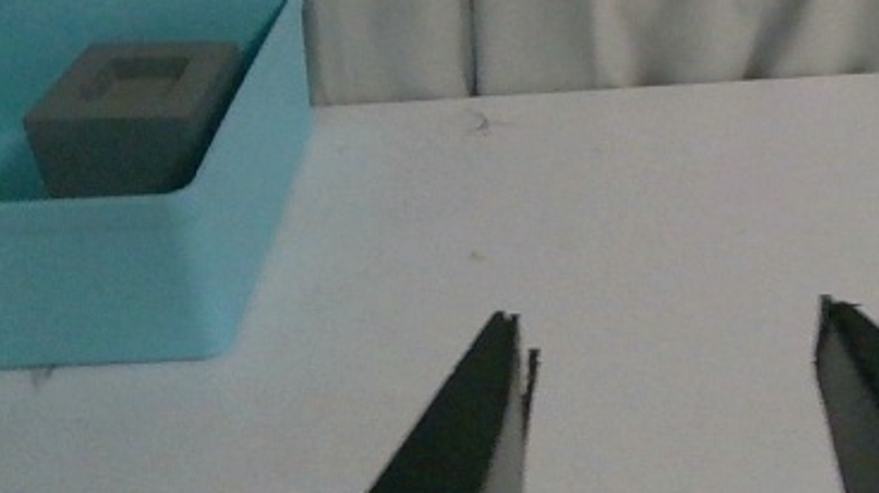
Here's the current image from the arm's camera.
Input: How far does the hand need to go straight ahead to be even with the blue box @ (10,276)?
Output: 24.8 centimetres
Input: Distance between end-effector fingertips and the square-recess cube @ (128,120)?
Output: 44.7 centimetres
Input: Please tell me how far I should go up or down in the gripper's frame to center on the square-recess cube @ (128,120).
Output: 17.7 centimetres down
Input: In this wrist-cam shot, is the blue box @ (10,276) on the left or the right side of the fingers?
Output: left
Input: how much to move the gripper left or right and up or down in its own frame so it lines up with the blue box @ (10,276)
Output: 24.7 centimetres left / 20.0 centimetres down
